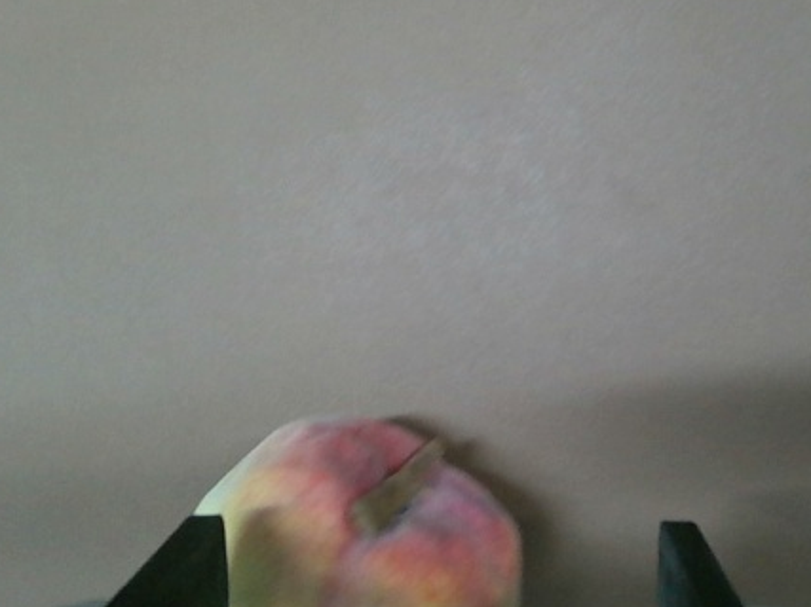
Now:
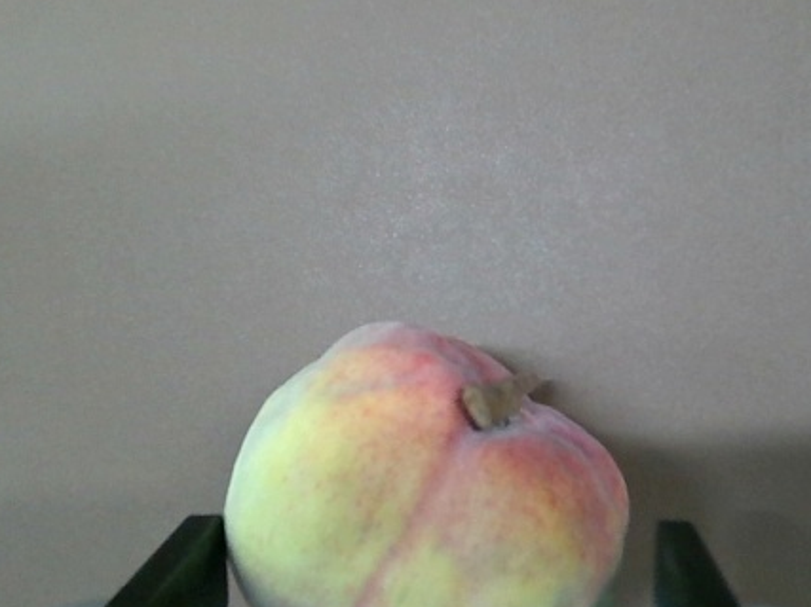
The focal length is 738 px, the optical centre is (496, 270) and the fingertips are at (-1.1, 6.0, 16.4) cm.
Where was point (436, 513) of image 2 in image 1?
out of view
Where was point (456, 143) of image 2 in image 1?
[376, 222]
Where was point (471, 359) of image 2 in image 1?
[377, 448]
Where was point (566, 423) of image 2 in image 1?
[465, 494]
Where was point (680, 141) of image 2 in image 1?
[572, 213]
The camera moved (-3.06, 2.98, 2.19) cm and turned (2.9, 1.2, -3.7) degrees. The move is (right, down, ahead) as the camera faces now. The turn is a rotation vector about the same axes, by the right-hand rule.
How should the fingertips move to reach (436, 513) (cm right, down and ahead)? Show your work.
Match in image 1: out of view, so can't triangulate
Depth ≈ 12.7 cm
Right of the camera = (x - centre x) × depth / focal length = (436 - 496) × 12.7 / 738 = -1.0 cm
Down from the camera = (y - centre y) × depth / focal length = (513 - 270) × 12.7 / 738 = 4.2 cm
Offset = (right, down, depth) - fingertips = (-1.0, 4.2, 12.7) - (-1.1, 6.0, 16.4) = (0.1, -1.8, -3.7) cm
Between the fingers? no
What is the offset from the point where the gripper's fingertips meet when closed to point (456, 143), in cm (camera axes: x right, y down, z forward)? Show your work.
Match in image 1: (376, 222)
Lens distortion: small
Corrected for the turn = (376, 222) rotated by (-2.9, -1.2, 3.7) degrees = (363, 251)
Shift in y = 251 - 143 = 108 px
Pixels from centre = 251 - 270 = -19 px
Depth = (focal length × move down - pixels from centre × move ahead) / shift = (738 × 2.98 - (-19) × 2.19) / 108 = (2199.24 - (-41.61)) / 108 = 2240.85 / 108 = 20.7 cm
Right of the camera = (x - centre x) × depth / focal length = (456 - 496) × 20.7 / 738 = -1.1 cm
Down from the camera = (y - centre y) × depth / focal length = (143 - 270) × 20.7 / 738 = -3.6 cm
Offset = (right, down, depth) - fingertips = (-1.1, -3.6, 20.7) - (-1.1, 6.0, 16.4) = (0.0, -9.6, 4.3) cm
Between the fingers? no
